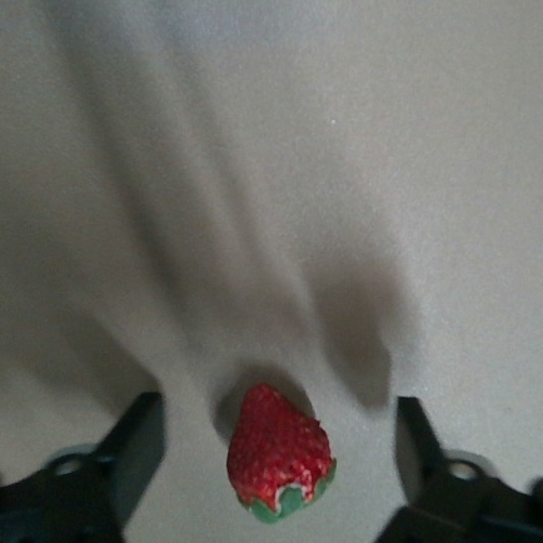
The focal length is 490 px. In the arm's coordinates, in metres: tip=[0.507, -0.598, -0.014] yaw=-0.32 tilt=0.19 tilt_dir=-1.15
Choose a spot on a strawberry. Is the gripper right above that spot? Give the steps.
Strawberry: pixel (279, 464)
Where the gripper would land: (280, 431)
Error right in the image: about -0.002 m
Error up in the image: about 0.012 m (measured in the arm's xy plane; from this camera angle, the point appears below the landing spot)
Image right, in the arm's axes = (cos(yaw), sin(yaw)) = (cos(-0.32), sin(-0.32)) = (0.949, -0.315)
Image up, in the arm's axes = (-sin(yaw), cos(yaw)) = (0.315, 0.949)
Move = error right * image right + error up * image up = -0.002 * (0.949, -0.315) + 0.012 * (0.315, 0.949) = (0.002, 0.012) m
New position = tip + move = (0.507, -0.598) + (0.002, 0.012) = (0.509, -0.586) m
Distance to move = sqrt(0.002^2 + 0.012^2) = 0.012 m
Lined up (within 0.02 m)? 0.012 < 0.02, so yes
